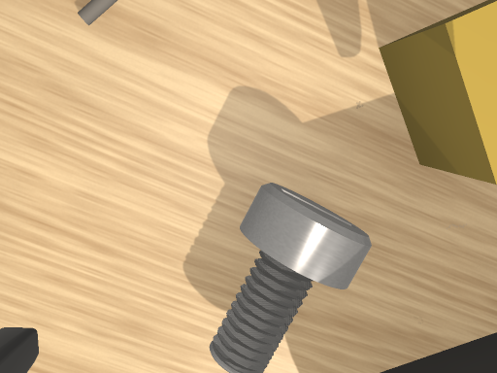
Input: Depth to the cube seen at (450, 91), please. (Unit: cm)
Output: 11.8
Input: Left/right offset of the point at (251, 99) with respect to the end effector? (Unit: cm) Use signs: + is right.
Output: -0.7
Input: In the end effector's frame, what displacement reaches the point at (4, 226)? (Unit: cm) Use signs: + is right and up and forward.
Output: (-9.0, 0.9, 5.9)
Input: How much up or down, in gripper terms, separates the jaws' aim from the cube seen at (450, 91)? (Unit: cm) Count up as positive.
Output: 5.3
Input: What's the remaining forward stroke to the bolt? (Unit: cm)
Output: 4.0
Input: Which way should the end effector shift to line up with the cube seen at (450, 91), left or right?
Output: right
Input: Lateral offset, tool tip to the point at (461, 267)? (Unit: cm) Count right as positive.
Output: 7.1
